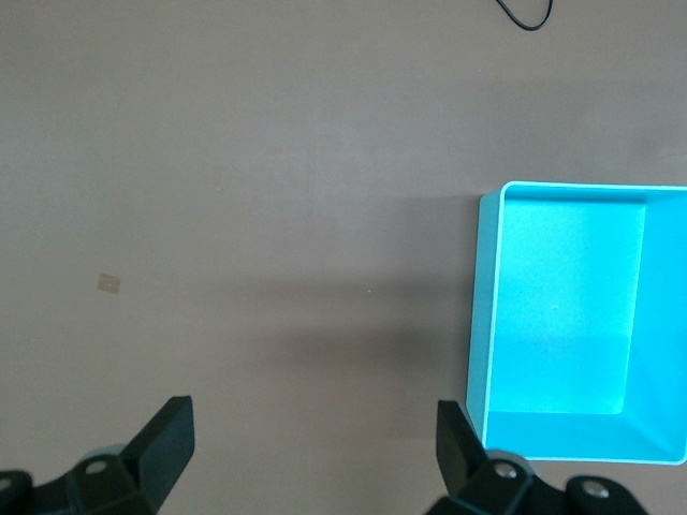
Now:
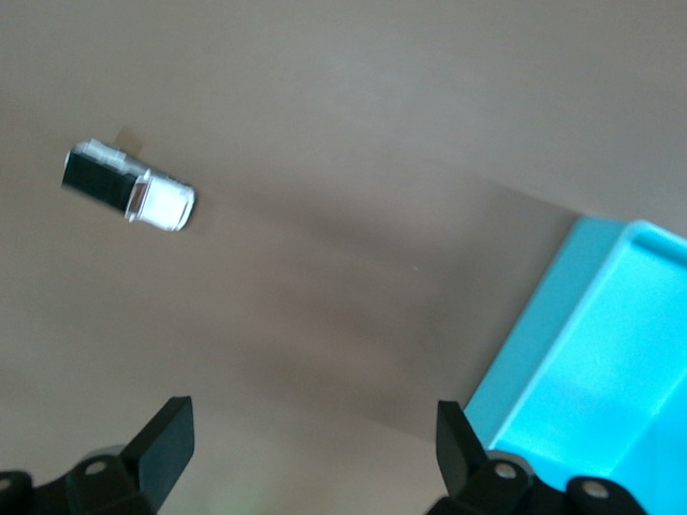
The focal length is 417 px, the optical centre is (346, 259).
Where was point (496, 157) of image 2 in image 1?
[391, 179]
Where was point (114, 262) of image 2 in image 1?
[126, 383]
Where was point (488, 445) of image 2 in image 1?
[484, 415]
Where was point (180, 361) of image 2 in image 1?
[208, 449]
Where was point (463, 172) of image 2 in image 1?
[371, 200]
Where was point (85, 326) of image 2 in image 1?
hidden
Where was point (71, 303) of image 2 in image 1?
[102, 433]
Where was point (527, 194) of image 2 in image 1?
[430, 197]
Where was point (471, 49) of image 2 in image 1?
[336, 110]
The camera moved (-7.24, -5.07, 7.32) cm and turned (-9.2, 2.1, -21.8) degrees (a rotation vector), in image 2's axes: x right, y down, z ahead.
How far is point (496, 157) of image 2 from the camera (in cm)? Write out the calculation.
Match in image 1: (391, 179)
Lens distortion: small
Corrected for the turn = (391, 179) rotated by (9.2, -2.1, 21.8) degrees = (418, 130)
Parallax in x = 418 - 496 = -78 px
Pixels from centre = 418 - 346 = 72 px
Depth = (focal length · move right - pixels from centre · move ahead) / parallax = (417 · (-7.24) - 72 · 7.32) / (-78) = (-3019.08 - 527.04) / (-78) = -3546.12 / (-78) = 45.5 cm
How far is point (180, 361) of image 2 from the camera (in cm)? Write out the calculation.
Match in image 1: (208, 449)
Lens distortion: small
Corrected for the turn = (208, 449) rotated by (9.2, -2.1, 21.8) degrees = (151, 313)
Parallax in y = 313 - 361 = -48 px
Pixels from centre = 313 - 259 = 54 px
Depth = (focal length · move down - pixels from centre · move ahead) / parallax = (417 · (-5.07) - 54 · 7.32) / (-48) = (-2114.19 - 395.28) / (-48) = -2509.47 / (-48) = 52.3 cm
